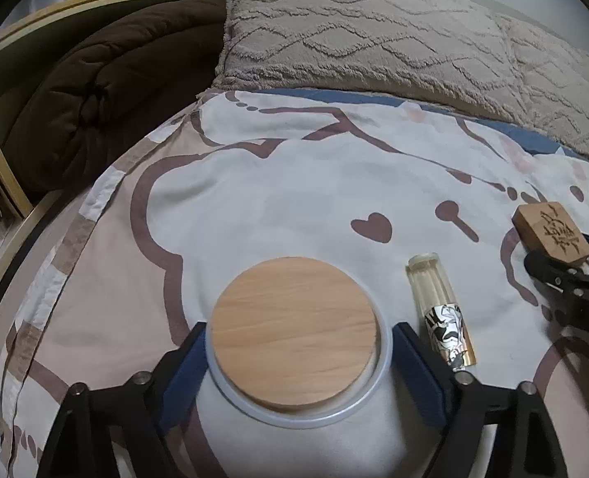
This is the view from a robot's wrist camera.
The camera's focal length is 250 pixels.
Q: Which would the camera see as farther away: the soft bedsheet at (261, 206) or the perfume vial at (441, 309)?
A: The soft bedsheet.
Q: Which would the camera see as farther away: point (442, 219) or the round wooden lid at (292, 334)?
A: Point (442, 219).
Q: Which would the camera see as farther away: point (125, 371) or point (315, 465)?
A: Point (125, 371).
Q: Which would the camera see as farther away: point (199, 222) or point (177, 159)?
A: Point (177, 159).
Q: Which would the camera see as farther away: point (425, 386) or point (287, 91)?
A: Point (287, 91).
Q: How far is point (177, 159) from the soft bedsheet at (261, 206)? A rough figure will do.
A: 8 centimetres.
Q: How distant is the perfume vial at (441, 309) from point (287, 91)? A rough figure will do.
A: 33 centimetres.
